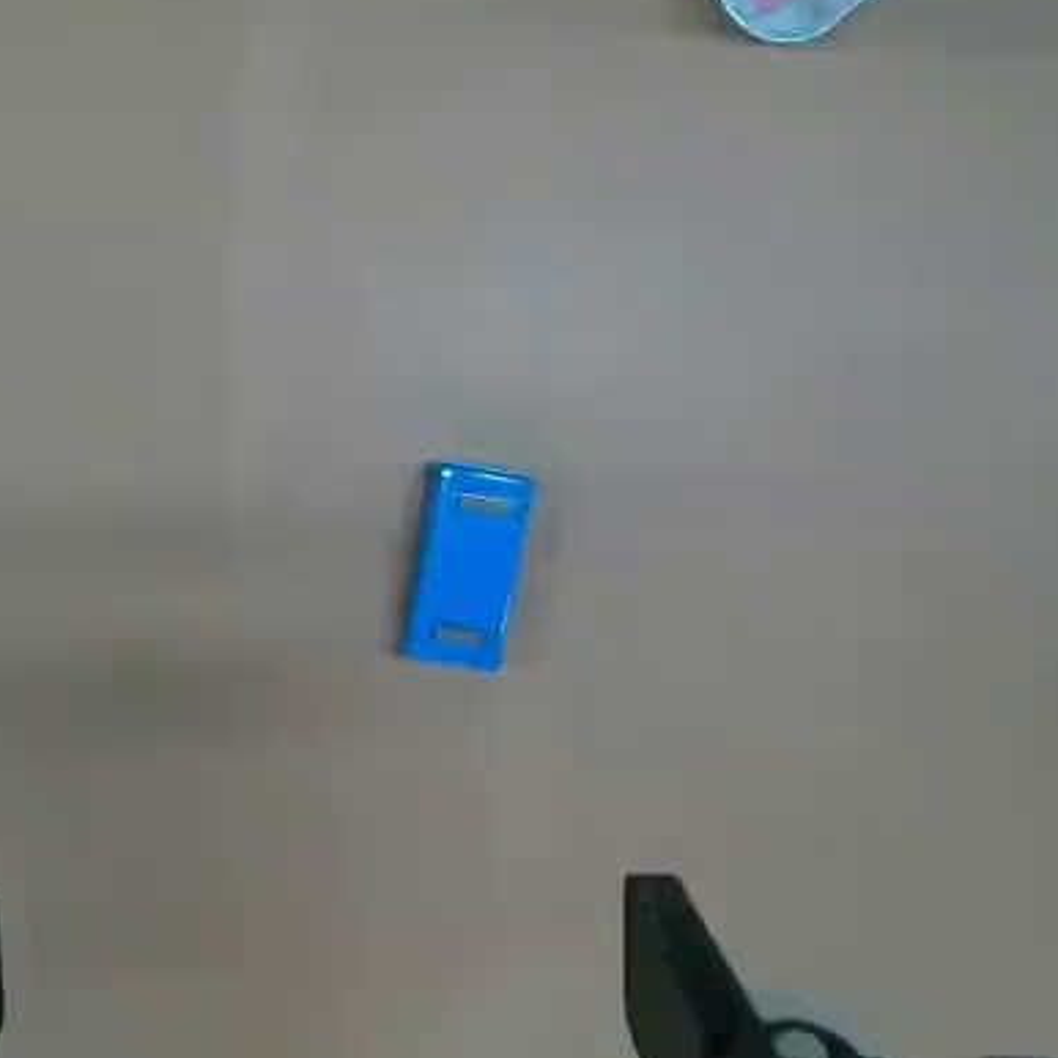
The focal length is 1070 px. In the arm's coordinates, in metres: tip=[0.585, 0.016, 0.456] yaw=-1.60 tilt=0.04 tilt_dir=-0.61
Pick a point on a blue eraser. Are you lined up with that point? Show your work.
Blue eraser: at (475, 505)
Spot straight below the gripper: (348, 546)
Gap right in the image ≈ 0.068 m
Gap up in the image ≈ 0.025 m
Image right, in the arm's axes = (cos(yaw), sin(yaw)) = (cos(-1.60), sin(-1.60)) = (-0.029, -1.000)
Image up, in the arm's axes = (-sin(yaw), cos(yaw)) = (1.000, -0.029)
Move = gap right × image right + gap up × image up = 0.068 × (-0.029, -1.000) + 0.025 × (1.000, -0.029) = (0.023, -0.069) m
Target = tip + move = (0.585, 0.016) + (0.023, -0.069) = (0.608, -0.053) m
Distance to move = √(0.023² + (-0.069)²) = 0.073 m
Lined up (within 0.02 m)? 0.073 ≥ 0.02, so no
